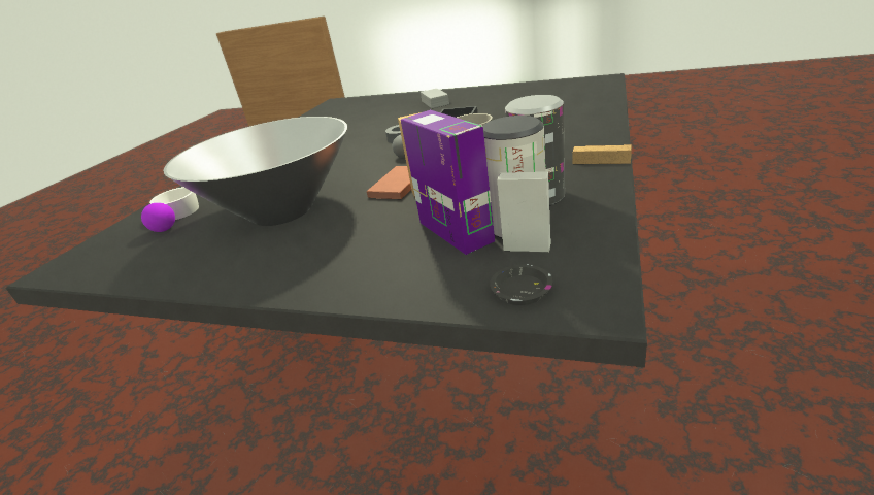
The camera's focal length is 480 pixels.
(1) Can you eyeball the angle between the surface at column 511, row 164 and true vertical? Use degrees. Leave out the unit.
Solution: 0
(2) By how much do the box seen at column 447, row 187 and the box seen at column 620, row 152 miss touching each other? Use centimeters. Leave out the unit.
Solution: 21
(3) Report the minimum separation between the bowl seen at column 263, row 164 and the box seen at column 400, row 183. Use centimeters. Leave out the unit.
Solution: 6
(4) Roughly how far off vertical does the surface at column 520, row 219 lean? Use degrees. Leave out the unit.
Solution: 0
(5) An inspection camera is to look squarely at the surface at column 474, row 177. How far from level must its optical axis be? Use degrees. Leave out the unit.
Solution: 0
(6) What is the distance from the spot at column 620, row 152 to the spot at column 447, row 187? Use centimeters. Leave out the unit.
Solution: 30
